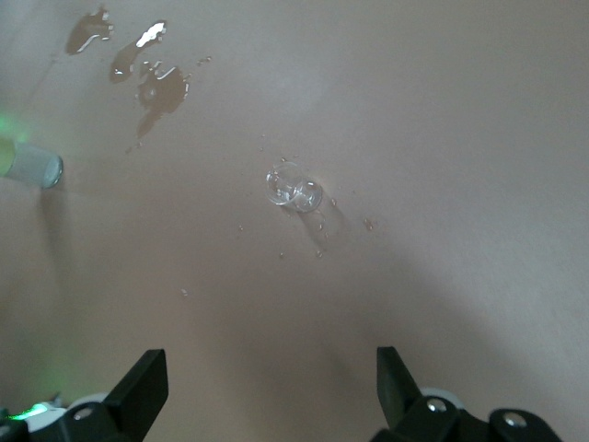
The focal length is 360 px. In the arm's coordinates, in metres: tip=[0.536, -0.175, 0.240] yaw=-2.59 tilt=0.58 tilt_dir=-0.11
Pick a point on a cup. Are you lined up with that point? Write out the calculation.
Cup: at (293, 190)
Spot straight below the gripper: (392, 322)
Gap right in the picture ~ -0.115 m
Gap up in the picture ~ 0.166 m
Picture right, in the arm's axes = (cos(yaw), sin(yaw)) = (cos(-2.59), sin(-2.59)) = (-0.852, -0.524)
Picture up, in the arm's axes = (-sin(yaw), cos(yaw)) = (0.524, -0.852)
Move = gap right * picture right + gap up * picture up = -0.115 * (-0.852, -0.524) + 0.166 * (0.524, -0.852) = (0.185, -0.081) m
Goal = tip + move = (0.536, -0.175) + (0.185, -0.081) = (0.721, -0.256) m
Length of the move = sqrt(0.185**2 + (-0.081)**2) = 0.202 m
Lined up (within 0.02 m)? 0.202 >= 0.02, so no
